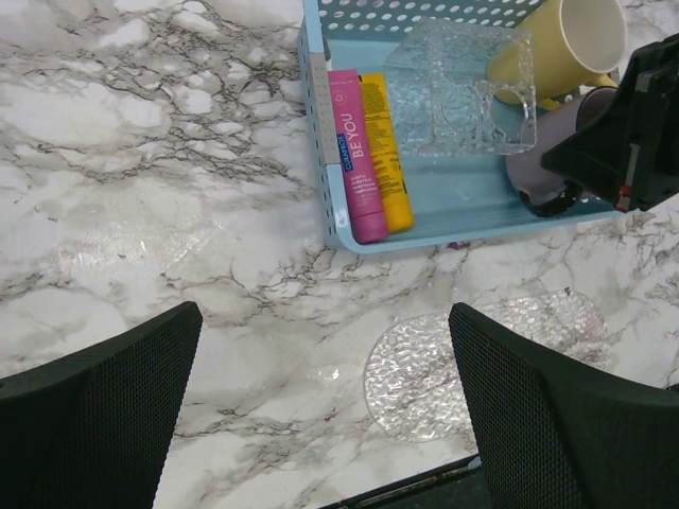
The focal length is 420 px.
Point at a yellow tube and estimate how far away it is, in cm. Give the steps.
Position in the image: (373, 85)
Edges: (369, 74), (401, 230)
Span in the image = √((401 − 369)² + (230 − 74)²) = 159 px
Real span ≈ 14.9 cm
Distance = focal length × real span / span in the image = 420 × 14.9 / 159 = 39.4 cm
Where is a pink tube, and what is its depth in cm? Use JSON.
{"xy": [364, 198], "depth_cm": 34.6}
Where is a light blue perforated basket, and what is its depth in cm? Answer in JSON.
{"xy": [463, 196], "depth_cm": 41.8}
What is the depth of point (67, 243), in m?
0.309
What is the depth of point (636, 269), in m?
0.491
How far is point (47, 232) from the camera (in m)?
0.305
